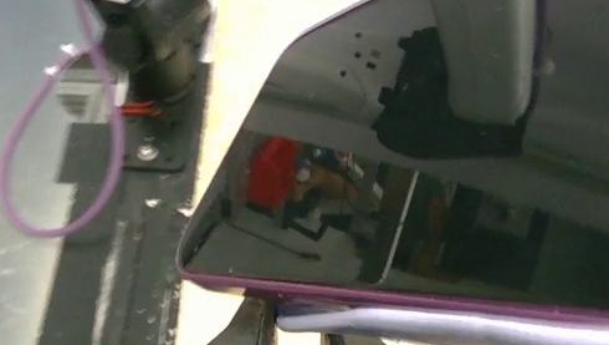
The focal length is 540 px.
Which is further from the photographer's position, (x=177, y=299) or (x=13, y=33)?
(x=13, y=33)

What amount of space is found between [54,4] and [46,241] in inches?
11.00

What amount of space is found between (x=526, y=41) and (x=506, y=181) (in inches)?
0.89

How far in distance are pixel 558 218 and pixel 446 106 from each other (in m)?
0.029

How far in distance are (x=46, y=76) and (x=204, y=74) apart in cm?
15.8

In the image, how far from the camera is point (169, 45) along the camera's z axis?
453mm

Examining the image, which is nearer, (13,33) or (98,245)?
(98,245)

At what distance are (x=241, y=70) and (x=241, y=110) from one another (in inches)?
1.99

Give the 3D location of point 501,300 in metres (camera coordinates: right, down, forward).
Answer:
(0.027, 0.017, 0.071)

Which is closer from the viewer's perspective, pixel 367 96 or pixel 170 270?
pixel 367 96

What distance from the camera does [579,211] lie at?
70mm

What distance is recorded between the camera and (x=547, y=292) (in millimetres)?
68

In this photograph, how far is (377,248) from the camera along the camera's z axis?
3.54 inches

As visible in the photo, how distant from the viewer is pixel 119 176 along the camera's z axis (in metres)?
0.505

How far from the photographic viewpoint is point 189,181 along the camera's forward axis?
507 millimetres

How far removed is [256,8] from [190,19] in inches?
6.66

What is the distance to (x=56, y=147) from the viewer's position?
51.6 centimetres

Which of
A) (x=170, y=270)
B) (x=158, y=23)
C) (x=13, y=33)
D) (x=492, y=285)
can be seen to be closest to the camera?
(x=492, y=285)

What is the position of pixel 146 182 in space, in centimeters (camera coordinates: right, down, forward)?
(-14.7, 1.0, 50.4)

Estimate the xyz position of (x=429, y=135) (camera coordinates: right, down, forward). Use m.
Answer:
(0.021, -0.006, 0.093)

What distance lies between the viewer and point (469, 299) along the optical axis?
0.075 meters

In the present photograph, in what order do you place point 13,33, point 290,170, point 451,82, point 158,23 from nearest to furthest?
point 451,82, point 290,170, point 158,23, point 13,33

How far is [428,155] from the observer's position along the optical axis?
9.1cm
